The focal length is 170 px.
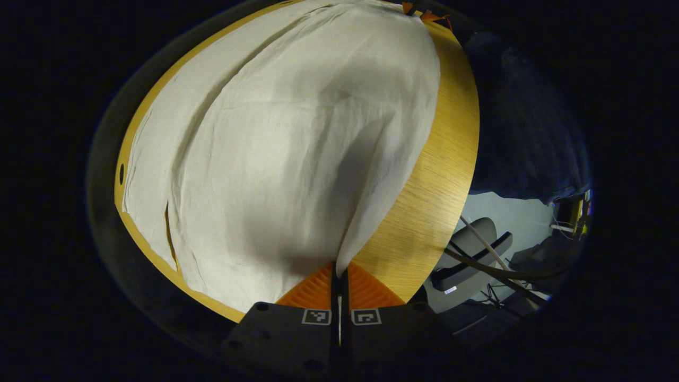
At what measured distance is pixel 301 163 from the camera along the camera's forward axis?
0.141 meters

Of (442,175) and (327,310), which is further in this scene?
(442,175)

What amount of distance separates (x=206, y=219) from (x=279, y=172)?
10.9cm

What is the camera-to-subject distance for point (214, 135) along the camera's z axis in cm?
13.7

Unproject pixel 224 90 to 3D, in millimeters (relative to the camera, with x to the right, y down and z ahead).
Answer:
(-134, -140, 128)

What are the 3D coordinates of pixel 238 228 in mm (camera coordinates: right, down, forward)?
(-100, 38, 147)

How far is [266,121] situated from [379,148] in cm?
10.8

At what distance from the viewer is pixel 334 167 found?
14.2 cm

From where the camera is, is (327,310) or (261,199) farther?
(261,199)

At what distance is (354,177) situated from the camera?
14.3 cm

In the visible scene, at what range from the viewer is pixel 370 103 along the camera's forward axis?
0.135m

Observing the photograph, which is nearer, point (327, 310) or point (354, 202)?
point (327, 310)

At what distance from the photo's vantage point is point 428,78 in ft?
0.425

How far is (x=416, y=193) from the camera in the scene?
149 millimetres

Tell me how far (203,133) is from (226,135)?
0.038m

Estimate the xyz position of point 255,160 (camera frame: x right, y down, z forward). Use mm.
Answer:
(-76, -36, 140)

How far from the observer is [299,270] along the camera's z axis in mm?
151

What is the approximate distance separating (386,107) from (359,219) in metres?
0.121

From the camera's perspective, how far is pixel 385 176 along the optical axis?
0.142 meters

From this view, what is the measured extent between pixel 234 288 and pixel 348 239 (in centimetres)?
16.6

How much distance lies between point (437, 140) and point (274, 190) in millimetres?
167
